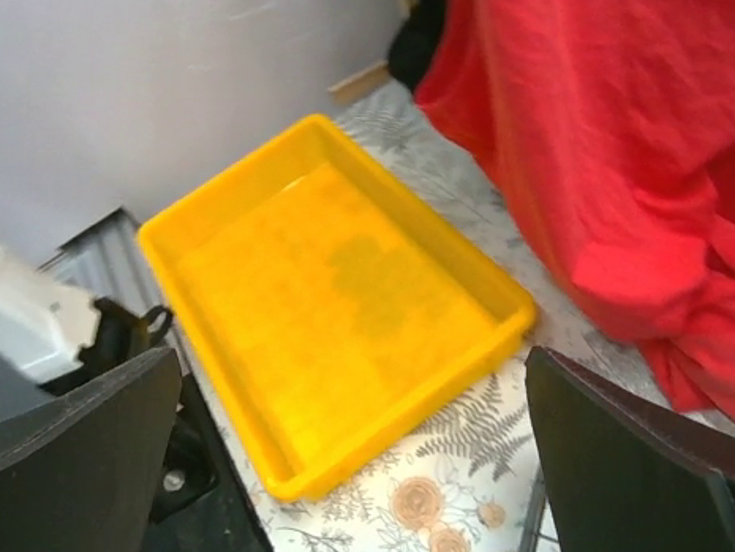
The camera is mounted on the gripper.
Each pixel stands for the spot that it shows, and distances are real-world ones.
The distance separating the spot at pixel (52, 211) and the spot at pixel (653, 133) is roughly 67 cm.
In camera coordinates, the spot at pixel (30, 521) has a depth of 8 cm.
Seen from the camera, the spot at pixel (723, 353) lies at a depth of 41 cm.
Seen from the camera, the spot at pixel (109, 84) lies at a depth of 70 cm.
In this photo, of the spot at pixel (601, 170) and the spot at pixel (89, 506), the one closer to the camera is the spot at pixel (89, 506).
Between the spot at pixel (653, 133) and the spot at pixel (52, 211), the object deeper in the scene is the spot at pixel (52, 211).
